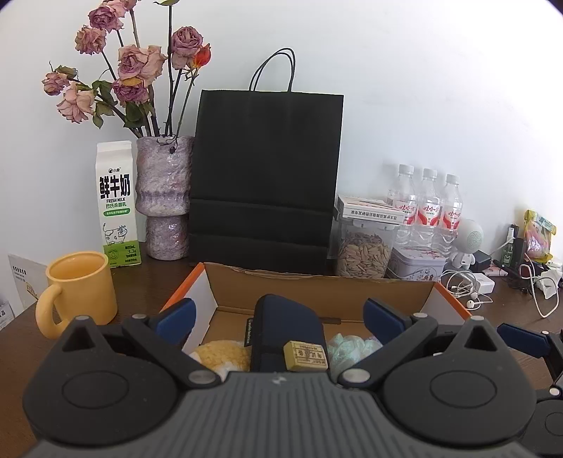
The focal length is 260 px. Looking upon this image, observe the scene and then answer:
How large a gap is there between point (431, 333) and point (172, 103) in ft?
1.522

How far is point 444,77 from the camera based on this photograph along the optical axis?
1.478 feet

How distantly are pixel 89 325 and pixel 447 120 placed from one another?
687mm

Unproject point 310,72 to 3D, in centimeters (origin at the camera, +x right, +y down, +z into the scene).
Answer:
(6.4, -34.2, 47.6)

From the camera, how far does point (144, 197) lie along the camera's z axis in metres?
0.441

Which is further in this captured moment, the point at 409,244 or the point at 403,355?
the point at 409,244

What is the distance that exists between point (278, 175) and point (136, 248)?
29.9cm

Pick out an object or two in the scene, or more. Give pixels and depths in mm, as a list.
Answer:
- small tan block (305,356): 178 mm
- navy pouch (282,331): 201 mm
- milk carton (118,204): 407 mm
- box (317,282): 329 mm
- vase (165,197): 444 mm
- black bag (267,176): 437 mm

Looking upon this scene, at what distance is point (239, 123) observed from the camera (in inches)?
16.52

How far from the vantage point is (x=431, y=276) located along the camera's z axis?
0.449 meters

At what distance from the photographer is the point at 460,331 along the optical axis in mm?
74

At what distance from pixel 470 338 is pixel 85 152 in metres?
0.795

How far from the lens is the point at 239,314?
0.346 metres

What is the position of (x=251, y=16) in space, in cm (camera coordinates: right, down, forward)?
(-6.3, -49.0, 43.6)

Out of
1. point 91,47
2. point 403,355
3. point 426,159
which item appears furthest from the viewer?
point 426,159

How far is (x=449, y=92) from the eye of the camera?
461 mm

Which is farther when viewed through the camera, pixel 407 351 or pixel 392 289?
pixel 392 289

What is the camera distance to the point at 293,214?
44.9 centimetres
